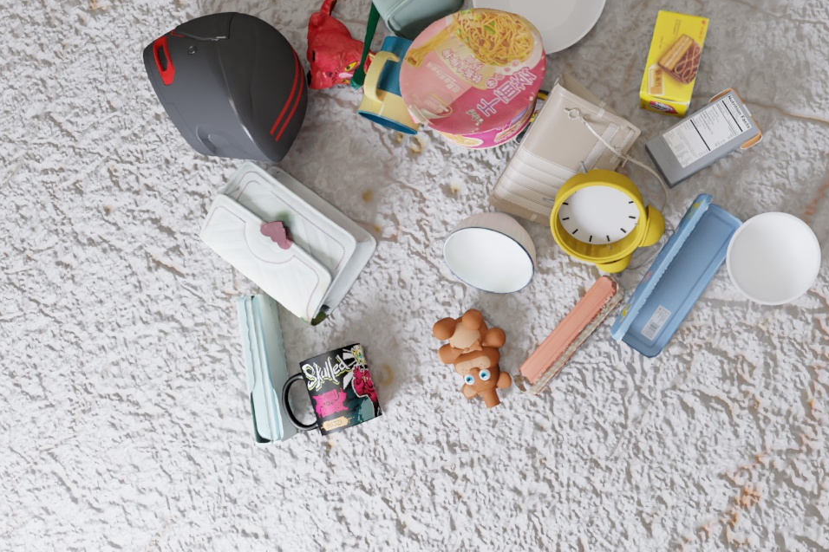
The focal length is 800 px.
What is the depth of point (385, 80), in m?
0.98
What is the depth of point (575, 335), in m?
0.98
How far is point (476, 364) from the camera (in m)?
0.98
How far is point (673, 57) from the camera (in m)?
0.94
